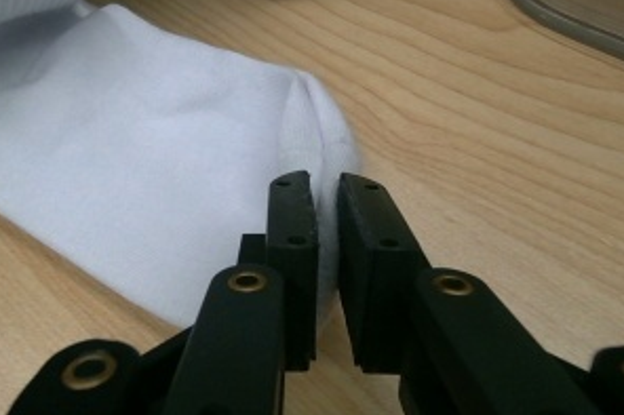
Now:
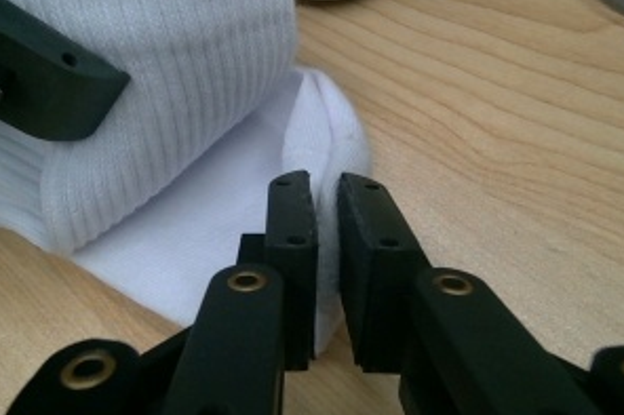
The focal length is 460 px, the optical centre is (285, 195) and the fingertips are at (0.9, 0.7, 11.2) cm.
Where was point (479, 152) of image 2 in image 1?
[394, 133]
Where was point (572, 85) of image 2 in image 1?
[480, 77]
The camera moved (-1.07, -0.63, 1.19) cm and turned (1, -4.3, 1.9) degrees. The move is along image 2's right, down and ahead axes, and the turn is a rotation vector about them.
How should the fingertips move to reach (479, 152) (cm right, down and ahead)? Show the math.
In image 1: (394, 133)
Lens distortion: small
Without the rotation = (394, 133) rotated by (-1, 4.3, -1.9) degrees = (429, 136)
Shift in x = 429 - 479 = -50 px
Pixels from centre = 429 - 285 = 144 px
Depth = (focal length · move right - pixels from centre · move ahead) / shift = (460 · (-1.07) - 144 · 1.19) / (-50) = (-492.2 - 171.36) / (-50) = -663.56 / (-50) = 13.3 cm
Right of the camera = (x - centre x) · depth / focal length = (479 - 285) · 13.3 / 460 = 5.6 cm
Down from the camera = (y - centre y) · depth / focal length = (152 - 195) · 13.3 / 460 = -1.2 cm
From the fingertips = (right, down, depth) - fingertips = (5.6, -1.2, 13.3) - (0.9, 0.7, 11.2) = (4.7, -1.9, 2.1) cm
If I closed now, would that point be between the fingertips? no
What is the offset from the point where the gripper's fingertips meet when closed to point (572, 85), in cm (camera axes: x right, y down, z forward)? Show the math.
In image 1: (480, 77)
Lens distortion: small
Without the rotation = (480, 77) rotated by (-1, 4.3, -1.9) degrees = (517, 74)
Shift in x = 517 - 572 = -55 px
Pixels from centre = 517 - 285 = 232 px
Depth = (focal length · move right - pixels from centre · move ahead) / shift = (460 · (-1.07) - 232 · 1.19) / (-55) = (-492.2 - 276.08) / (-55) = -768.28 / (-55) = 14.0 cm
Right of the camera = (x - centre x) · depth / focal length = (572 - 285) · 14.0 / 460 = 8.7 cm
Down from the camera = (y - centre y) · depth / focal length = (85 - 195) · 14.0 / 460 = -3.3 cm
From the fingertips = (right, down, depth) - fingertips = (8.7, -3.3, 14.0) - (0.9, 0.7, 11.2) = (7.8, -4.0, 2.8) cm
If I closed now, would that point be between the fingertips? no
